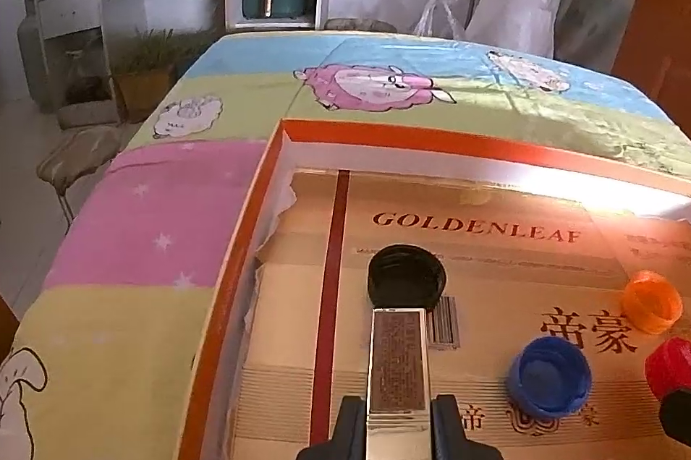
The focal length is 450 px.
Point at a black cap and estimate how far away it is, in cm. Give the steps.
Location: (407, 276)
Endpoints: (368, 274), (446, 278)
Span in the image = sqrt((446 - 368)^2 + (278 - 274)^2) = 78 px
Real span: about 3.0 cm
Distance = focal length * real span / span in the image = 450 * 3.0 / 78 = 17.3 cm
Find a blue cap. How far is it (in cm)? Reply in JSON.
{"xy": [548, 381], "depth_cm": 15.4}
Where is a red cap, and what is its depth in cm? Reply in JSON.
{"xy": [676, 364], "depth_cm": 14.0}
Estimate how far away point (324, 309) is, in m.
0.172
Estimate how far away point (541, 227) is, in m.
0.234
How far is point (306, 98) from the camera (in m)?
0.316
